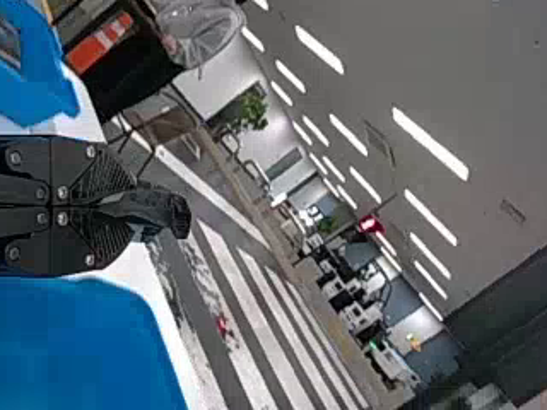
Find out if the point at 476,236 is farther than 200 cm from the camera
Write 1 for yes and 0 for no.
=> 1
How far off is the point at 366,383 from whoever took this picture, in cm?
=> 618.7 cm or so.
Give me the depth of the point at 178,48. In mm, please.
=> It's roughly 2087 mm from the lens.
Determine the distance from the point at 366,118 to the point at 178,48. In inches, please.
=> approx 163.6 in
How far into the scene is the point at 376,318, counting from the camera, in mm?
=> Maybe 7977 mm.
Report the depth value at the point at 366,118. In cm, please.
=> About 573.0 cm.
